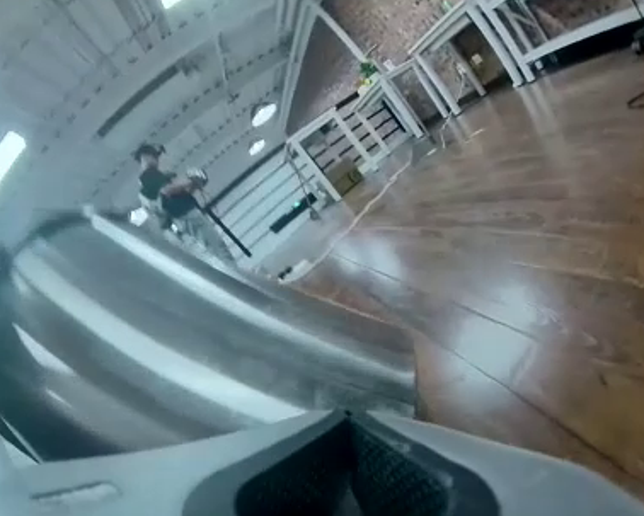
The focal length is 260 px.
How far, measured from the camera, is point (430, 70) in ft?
6.73

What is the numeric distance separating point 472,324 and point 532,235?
18.6 centimetres

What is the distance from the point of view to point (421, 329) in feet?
1.15

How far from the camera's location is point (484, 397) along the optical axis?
0.664 feet

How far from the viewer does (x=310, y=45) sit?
3954 millimetres

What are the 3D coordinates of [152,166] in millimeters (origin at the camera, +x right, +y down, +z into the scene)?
(-1518, -837, 2074)

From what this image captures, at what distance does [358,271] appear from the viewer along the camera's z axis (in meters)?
0.70

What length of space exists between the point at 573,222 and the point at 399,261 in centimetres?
36.3

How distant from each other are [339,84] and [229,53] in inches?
78.05

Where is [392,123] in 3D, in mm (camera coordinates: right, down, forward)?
(1041, -2081, 3643)

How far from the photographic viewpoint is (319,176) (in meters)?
2.44

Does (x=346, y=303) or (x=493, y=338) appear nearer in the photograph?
(x=493, y=338)

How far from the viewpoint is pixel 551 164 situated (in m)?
0.43

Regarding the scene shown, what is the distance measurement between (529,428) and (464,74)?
332.6 centimetres

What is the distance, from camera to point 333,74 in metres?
4.14

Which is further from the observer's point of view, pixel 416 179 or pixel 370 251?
pixel 416 179
